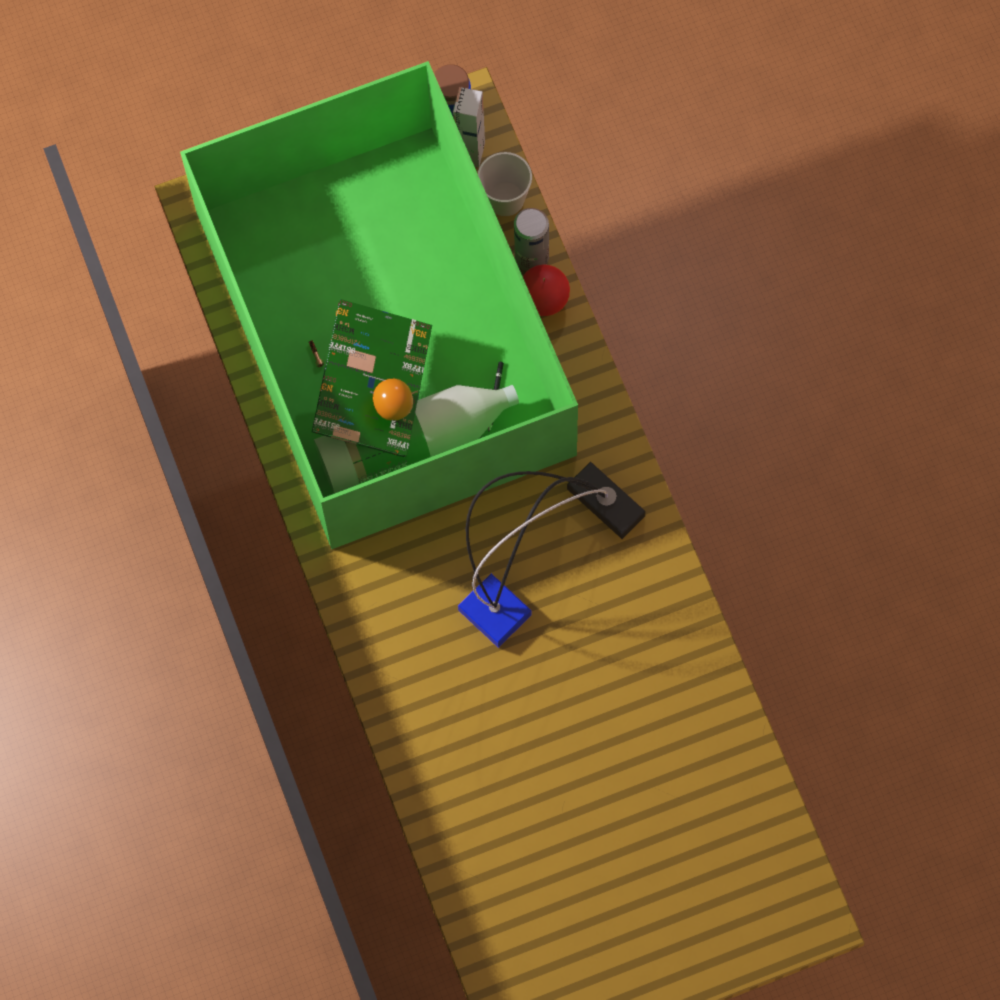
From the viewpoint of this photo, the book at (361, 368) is 4.5 metres away.
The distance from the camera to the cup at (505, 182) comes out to 4.8 metres.
